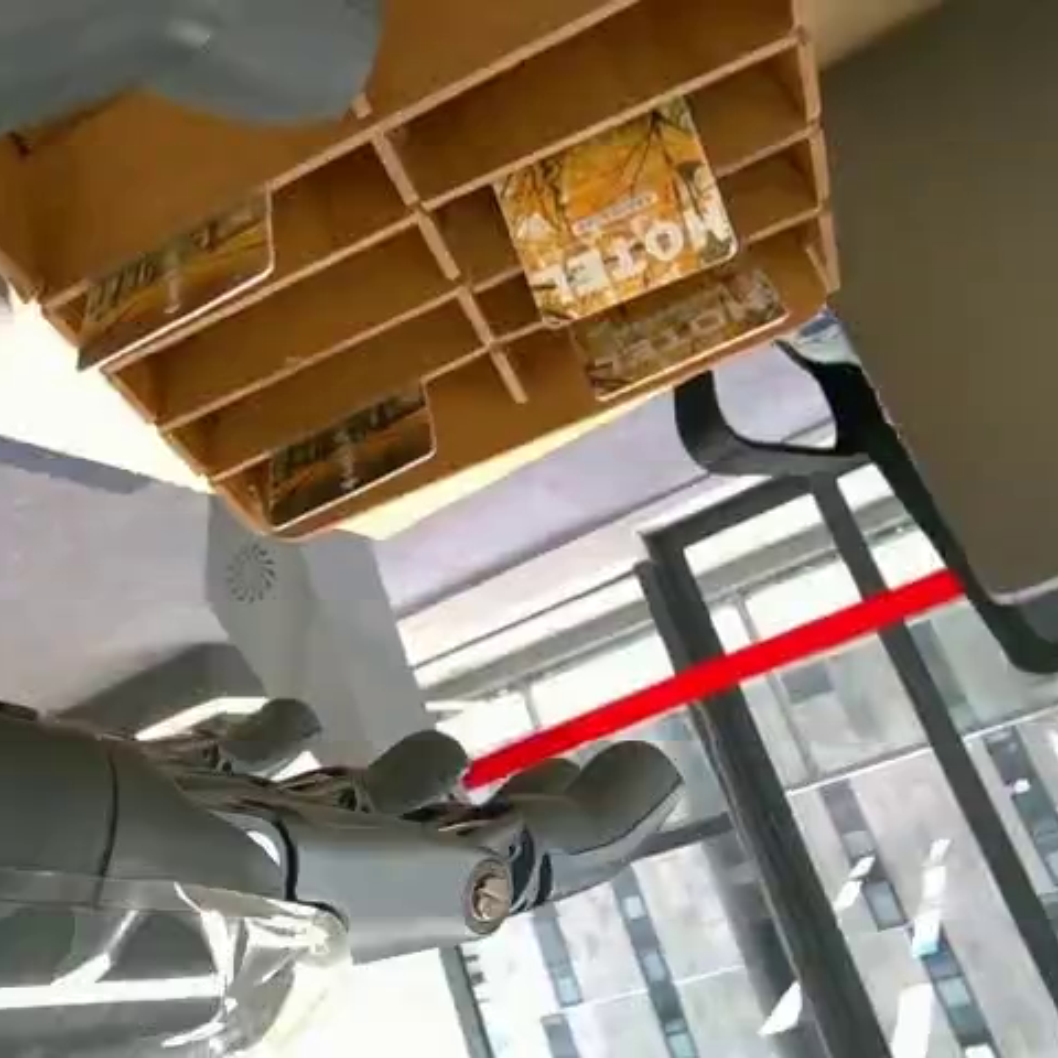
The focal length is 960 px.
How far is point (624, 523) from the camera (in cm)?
352.0
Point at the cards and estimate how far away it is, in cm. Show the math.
Location: (613, 210)
Endpoints: (517, 253), (712, 176)
Apparent size = √((712 - 517)² + (253 - 176)²) = 210 px
True size ≈ 5.4 cm
Distance from the camera = focal length · true size / apparent size = 960 · 5.4 / 210 = 24.7 cm
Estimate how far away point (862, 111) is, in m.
0.358
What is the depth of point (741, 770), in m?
3.118
